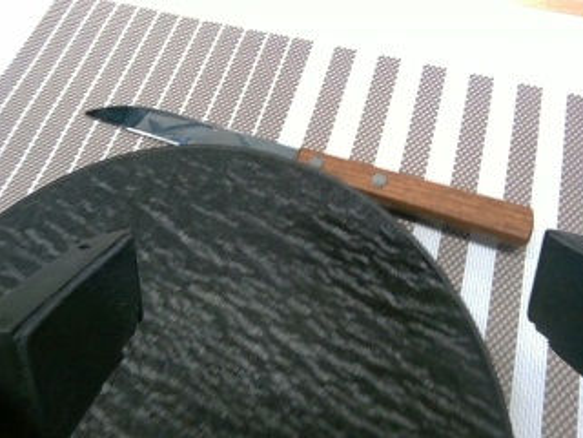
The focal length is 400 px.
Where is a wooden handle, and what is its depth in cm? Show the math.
Pixel: (472, 212)
Endpoints: (409, 212), (418, 178)
Span in the image = √((418 − 409)² + (212 − 178)²) = 35 px
Physical span ≈ 1.4 cm
Distance from the camera = focal length × physical span ÷ span in the image = 400 × 1.4 ÷ 35 = 16.0 cm
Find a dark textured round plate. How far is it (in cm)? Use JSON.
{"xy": [306, 338], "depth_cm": 13.9}
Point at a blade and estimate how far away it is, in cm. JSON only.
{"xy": [172, 128], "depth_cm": 18.7}
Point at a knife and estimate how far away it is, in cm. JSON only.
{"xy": [423, 199], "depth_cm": 15.6}
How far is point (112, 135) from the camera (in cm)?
18.8
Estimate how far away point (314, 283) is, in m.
0.144
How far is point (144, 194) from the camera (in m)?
0.155
